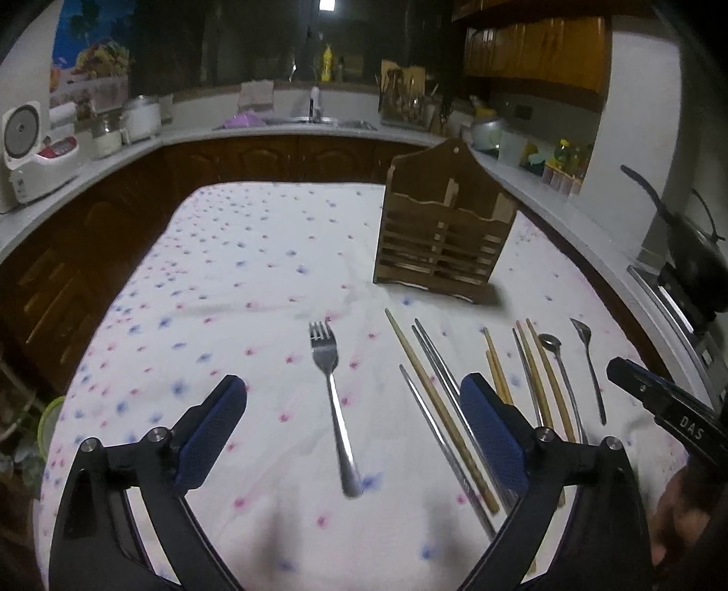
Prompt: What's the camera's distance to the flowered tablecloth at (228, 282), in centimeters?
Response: 31.2 centimeters.

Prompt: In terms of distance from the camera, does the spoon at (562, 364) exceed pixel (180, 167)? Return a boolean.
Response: False

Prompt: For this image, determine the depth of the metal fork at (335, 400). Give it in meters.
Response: 0.218 meters.

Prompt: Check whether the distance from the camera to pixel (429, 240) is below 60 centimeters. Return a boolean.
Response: True

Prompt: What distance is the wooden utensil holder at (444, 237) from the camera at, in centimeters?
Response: 28.9 centimeters.

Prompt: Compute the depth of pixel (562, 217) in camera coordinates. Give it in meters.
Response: 0.559 meters.

